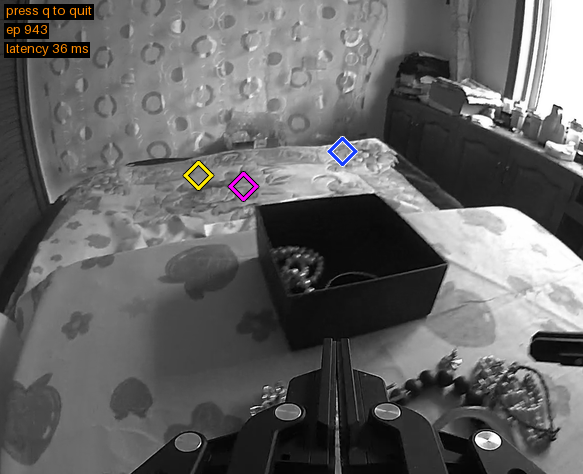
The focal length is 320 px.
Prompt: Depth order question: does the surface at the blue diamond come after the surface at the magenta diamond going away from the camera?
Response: yep

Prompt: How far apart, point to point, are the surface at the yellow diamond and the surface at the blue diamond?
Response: ~0.65m

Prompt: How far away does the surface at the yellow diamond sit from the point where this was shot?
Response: ~1.25m

